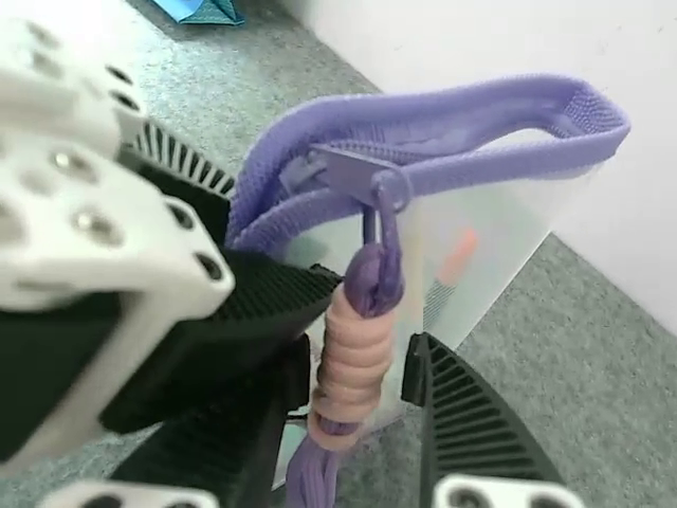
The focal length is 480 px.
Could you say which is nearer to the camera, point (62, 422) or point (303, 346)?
point (62, 422)

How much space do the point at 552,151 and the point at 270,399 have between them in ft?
0.31

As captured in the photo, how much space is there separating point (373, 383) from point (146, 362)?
0.213 feet

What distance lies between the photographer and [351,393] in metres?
0.12

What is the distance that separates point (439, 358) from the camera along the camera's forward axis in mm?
124

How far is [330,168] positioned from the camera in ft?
0.35

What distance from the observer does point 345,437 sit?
0.13 m

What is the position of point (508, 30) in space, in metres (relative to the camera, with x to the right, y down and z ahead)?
(0.138, -0.195, 0.415)

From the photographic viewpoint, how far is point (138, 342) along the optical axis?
0.06 meters

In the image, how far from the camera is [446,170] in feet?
0.37

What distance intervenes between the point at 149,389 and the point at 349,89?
18.87 inches

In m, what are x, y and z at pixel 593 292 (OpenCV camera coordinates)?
(0.210, 0.032, 0.410)

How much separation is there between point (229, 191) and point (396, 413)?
21.6 cm

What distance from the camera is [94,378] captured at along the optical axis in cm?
6.2

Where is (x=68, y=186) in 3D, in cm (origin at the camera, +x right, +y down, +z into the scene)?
(-3.1, -0.8, 5.4)

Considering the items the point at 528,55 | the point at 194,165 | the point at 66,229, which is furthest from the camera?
the point at 528,55

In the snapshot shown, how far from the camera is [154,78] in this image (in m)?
0.43

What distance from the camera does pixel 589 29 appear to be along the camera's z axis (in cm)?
37.2

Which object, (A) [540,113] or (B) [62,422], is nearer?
(B) [62,422]

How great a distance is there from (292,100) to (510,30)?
206 mm

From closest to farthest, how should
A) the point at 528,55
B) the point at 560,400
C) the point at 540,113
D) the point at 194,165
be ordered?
the point at 194,165, the point at 540,113, the point at 560,400, the point at 528,55

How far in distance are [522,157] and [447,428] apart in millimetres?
71

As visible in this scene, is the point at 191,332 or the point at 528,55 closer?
the point at 191,332
